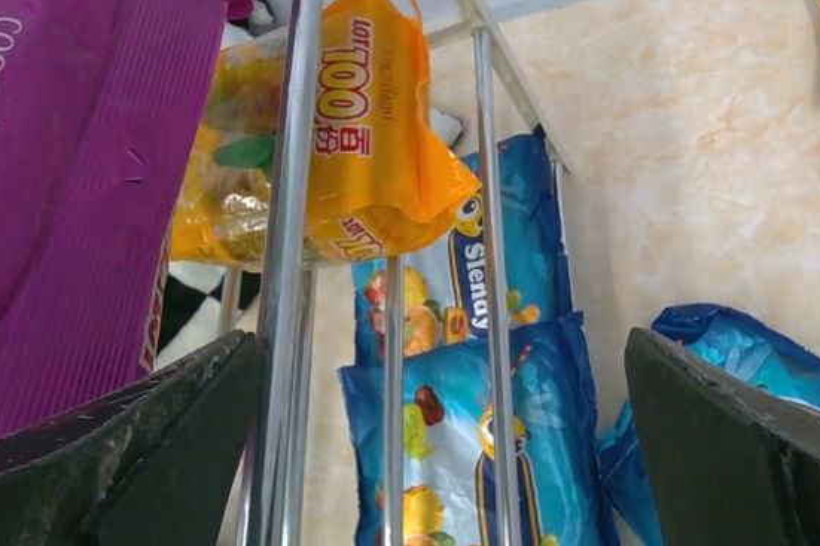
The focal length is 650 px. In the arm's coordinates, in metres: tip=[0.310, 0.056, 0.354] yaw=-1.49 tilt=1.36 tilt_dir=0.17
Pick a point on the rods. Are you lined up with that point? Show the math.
Rods: pixel (293, 189)
Where the gripper would land, going straight down: (654, 498)
Offset right in the image ≈ -0.038 m
Offset up in the image ≈ 0.044 m
Image right, in the arm's axes = (cos(yaw), sin(yaw)) = (cos(-1.49), sin(-1.49)) = (0.081, -0.997)
Image up, in the arm's axes = (-sin(yaw), cos(yaw)) = (0.997, 0.081)
Move = offset right × image right + offset up × image up = -0.038 × (0.081, -0.997) + 0.044 × (0.997, 0.081) = (0.041, 0.041) m
New position = tip + move = (0.310, 0.056) + (0.041, 0.041) = (0.351, 0.097) m
Distance to move = √(0.041² + 0.041²) = 0.058 m
Lined up (within 0.02 m)? 0.058 ≥ 0.02, so no
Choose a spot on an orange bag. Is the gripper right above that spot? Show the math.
Orange bag: pixel (356, 137)
Where the gripper would land, going straight down: (654, 498)
Offset right in the image ≈ -0.078 m
Offset up in the image ≈ 0.133 m
Image right, in the arm's axes = (cos(yaw), sin(yaw)) = (cos(-1.49), sin(-1.49)) = (0.081, -0.997)
Image up, in the arm's axes = (-sin(yaw), cos(yaw)) = (0.997, 0.081)
Move = offset right × image right + offset up × image up = -0.078 × (0.081, -0.997) + 0.133 × (0.997, 0.081) = (0.126, 0.089) m
New position = tip + move = (0.310, 0.056) + (0.126, 0.089) = (0.436, 0.145) m
Distance to move = √(0.126² + 0.089²) = 0.154 m
Lined up (within 0.02 m)? 0.154 ≥ 0.02, so no
